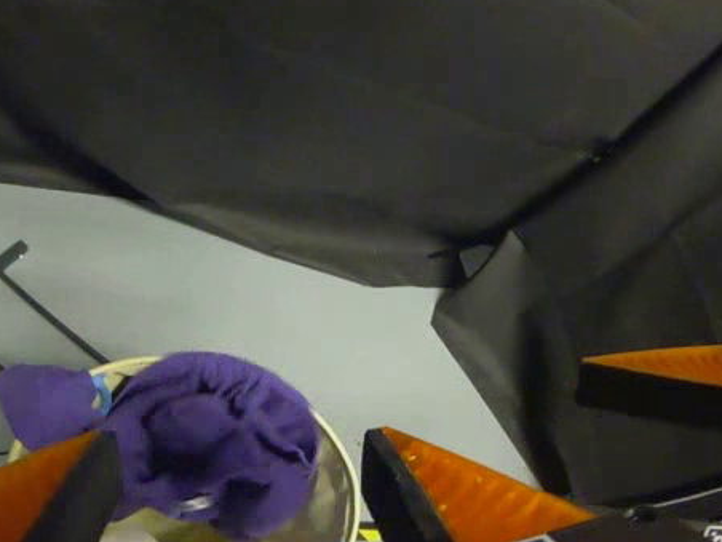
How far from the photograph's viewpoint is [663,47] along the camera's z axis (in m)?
0.65

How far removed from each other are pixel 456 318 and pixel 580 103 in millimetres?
525

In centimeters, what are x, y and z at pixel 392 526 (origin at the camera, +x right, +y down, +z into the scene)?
(1.3, 8.0, 12.5)

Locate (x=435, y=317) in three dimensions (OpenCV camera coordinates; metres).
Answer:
(0.155, 0.109, 1.045)

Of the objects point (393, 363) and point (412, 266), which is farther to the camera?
point (412, 266)

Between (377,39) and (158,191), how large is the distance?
0.48 metres

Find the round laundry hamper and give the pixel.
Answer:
(325, 534)

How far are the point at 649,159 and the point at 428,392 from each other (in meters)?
0.64

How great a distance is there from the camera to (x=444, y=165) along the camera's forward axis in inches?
33.15

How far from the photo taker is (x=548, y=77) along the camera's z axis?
0.69 meters

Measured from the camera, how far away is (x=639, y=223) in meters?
0.87

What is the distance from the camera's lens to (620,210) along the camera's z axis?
0.88 meters

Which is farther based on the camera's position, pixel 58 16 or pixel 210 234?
pixel 210 234

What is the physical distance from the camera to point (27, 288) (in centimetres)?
72.2

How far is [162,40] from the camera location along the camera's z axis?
582 mm

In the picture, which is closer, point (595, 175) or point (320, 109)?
point (320, 109)

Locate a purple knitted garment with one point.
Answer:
(205, 435)

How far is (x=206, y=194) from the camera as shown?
33.43 inches

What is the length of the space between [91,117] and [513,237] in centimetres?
84.3
